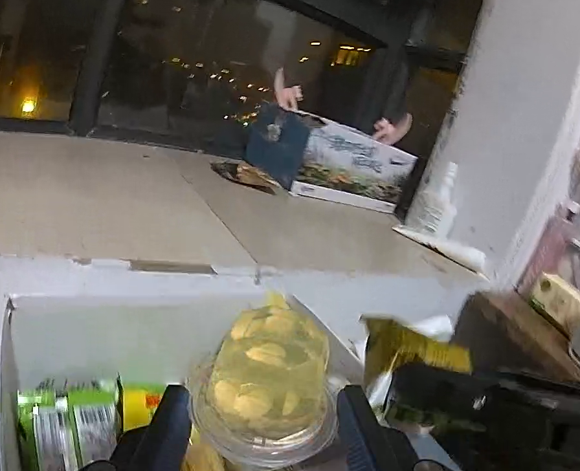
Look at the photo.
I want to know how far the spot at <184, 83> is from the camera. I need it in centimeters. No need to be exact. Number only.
84

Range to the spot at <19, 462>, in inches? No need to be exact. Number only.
7

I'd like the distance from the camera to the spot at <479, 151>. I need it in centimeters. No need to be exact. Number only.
79

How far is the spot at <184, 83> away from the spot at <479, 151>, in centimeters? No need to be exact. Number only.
66

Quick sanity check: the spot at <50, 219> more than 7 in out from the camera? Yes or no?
yes

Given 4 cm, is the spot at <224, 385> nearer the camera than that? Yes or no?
no

